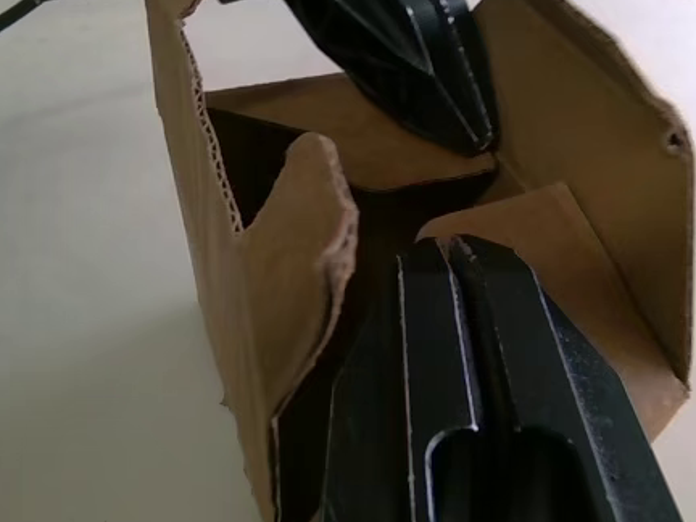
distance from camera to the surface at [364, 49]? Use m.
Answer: It's roughly 0.129 metres from the lens.
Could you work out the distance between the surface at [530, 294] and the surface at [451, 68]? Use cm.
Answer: Roughly 6.4 centimetres.
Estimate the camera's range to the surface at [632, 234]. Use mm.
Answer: It's about 104 millimetres away.
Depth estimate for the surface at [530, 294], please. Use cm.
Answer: 7.4 centimetres, roughly.
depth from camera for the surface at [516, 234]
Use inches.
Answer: Approximately 4.4 inches.
